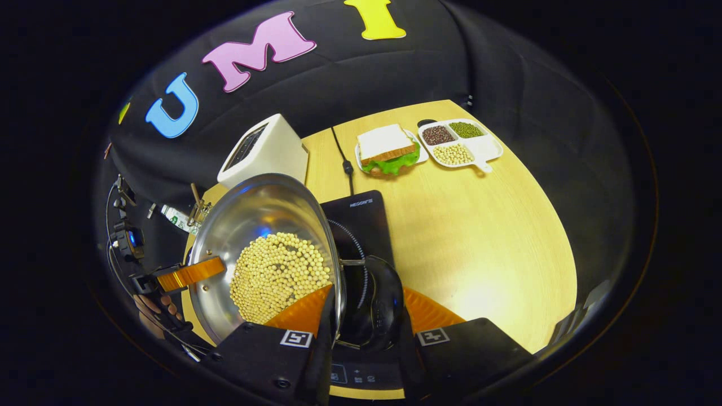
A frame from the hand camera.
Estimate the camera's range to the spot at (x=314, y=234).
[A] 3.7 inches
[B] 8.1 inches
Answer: [B]
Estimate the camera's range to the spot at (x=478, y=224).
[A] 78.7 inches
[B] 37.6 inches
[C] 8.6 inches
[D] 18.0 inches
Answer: [C]
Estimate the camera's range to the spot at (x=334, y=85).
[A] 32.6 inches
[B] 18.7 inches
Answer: [B]
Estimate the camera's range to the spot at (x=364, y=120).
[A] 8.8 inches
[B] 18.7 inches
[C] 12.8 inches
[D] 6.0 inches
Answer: [B]
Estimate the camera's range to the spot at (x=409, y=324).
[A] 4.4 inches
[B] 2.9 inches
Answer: [B]
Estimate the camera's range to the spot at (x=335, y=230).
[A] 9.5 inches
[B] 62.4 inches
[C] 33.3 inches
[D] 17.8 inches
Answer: [A]
